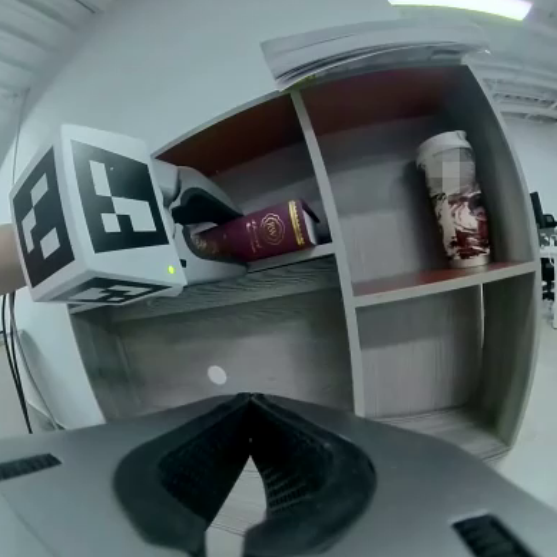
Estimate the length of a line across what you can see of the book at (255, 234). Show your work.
Actual size ≈ 4.6 cm
Endpoints: (250, 214), (262, 259)
Size in pixels = √((262 − 250)² + (259 − 214)²) = 47 px
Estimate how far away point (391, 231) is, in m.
0.312
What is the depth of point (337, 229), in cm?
21.9
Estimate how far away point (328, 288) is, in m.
0.360
